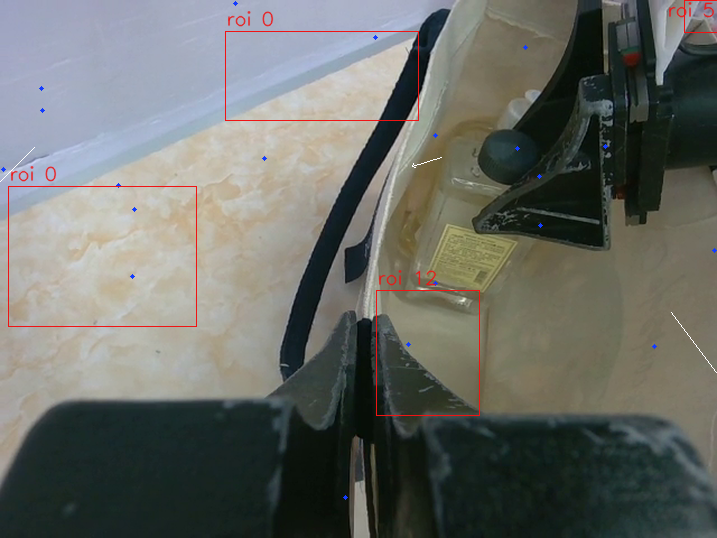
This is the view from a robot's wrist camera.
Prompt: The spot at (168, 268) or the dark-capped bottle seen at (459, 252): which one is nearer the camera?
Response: The dark-capped bottle seen at (459, 252).

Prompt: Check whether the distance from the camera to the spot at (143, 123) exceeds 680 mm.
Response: No.

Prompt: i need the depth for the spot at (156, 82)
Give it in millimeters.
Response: 436 mm.

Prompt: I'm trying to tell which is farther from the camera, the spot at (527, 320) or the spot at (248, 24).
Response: The spot at (248, 24).

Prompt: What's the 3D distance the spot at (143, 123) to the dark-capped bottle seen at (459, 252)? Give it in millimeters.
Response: 358 mm.

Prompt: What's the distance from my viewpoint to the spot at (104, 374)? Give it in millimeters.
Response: 342 mm.

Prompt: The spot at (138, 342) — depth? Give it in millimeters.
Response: 358 mm.

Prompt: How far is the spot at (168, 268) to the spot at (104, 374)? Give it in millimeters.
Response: 102 mm.

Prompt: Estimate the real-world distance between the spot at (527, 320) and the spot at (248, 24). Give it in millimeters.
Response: 407 mm.

